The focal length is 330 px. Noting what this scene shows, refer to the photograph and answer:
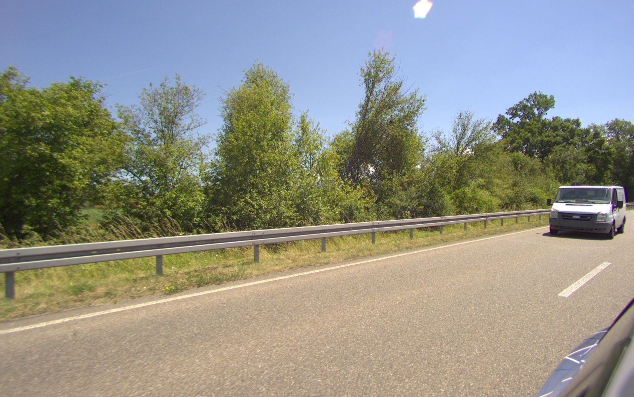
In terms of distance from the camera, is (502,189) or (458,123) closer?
(502,189)

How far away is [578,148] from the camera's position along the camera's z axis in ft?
135

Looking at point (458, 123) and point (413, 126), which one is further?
point (458, 123)

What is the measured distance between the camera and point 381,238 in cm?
1253

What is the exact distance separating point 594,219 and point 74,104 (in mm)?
18640

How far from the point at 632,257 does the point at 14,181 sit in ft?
59.7

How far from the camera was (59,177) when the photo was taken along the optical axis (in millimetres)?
10935

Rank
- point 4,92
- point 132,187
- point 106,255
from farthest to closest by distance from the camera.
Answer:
point 4,92 > point 132,187 > point 106,255

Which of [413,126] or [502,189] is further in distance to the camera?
[502,189]

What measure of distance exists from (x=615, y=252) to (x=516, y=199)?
68.5 feet

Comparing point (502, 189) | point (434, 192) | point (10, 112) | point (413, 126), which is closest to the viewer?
point (10, 112)

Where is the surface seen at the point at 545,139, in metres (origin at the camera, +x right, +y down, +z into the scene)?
(31.28, -7.16, 43.96)

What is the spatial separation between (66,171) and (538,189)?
34.0m

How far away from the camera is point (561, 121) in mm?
45556

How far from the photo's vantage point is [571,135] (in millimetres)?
42964

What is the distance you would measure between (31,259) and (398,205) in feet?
46.8

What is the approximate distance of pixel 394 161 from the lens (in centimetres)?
2091

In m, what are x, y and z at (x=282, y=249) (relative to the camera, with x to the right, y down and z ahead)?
(-0.95, 1.64, 10.29)

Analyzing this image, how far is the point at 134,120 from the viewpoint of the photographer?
1022 centimetres

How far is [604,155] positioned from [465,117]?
102ft

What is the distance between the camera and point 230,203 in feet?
34.9

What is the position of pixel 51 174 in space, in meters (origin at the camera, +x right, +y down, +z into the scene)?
(-8.85, -0.66, 11.09)

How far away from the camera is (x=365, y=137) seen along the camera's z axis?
61.4 feet
